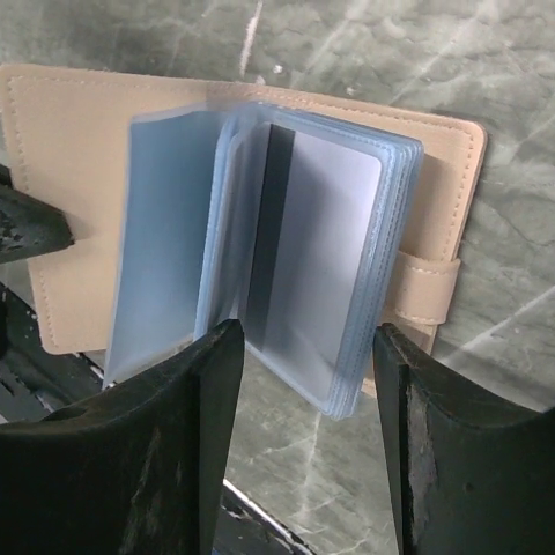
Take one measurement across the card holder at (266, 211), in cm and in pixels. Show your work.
True size: about 8.1 cm
Edges: (123, 233), (389, 273)
Apparent size = sqrt((389 - 123)^2 + (273 - 233)^2) = 269 px
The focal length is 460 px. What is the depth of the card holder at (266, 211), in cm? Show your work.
Distance from the camera = focal length * true size / apparent size = 460 * 8.1 / 269 = 13.9 cm
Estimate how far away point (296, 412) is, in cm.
20.5
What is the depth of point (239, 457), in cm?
23.5
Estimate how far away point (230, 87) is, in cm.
15.6
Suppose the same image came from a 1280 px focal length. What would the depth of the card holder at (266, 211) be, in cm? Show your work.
Distance from the camera = focal length * true size / apparent size = 1280 * 8.1 / 269 = 38.5 cm
